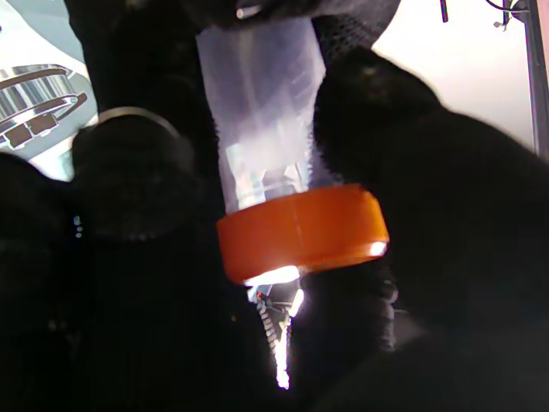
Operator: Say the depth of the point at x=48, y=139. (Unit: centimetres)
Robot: 71.1
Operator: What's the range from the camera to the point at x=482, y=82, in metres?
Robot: 3.687
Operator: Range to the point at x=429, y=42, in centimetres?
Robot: 364.2
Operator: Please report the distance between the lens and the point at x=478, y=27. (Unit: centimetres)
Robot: 344.3
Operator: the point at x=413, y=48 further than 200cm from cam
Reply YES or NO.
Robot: YES
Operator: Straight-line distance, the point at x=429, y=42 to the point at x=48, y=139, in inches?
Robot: 141.6
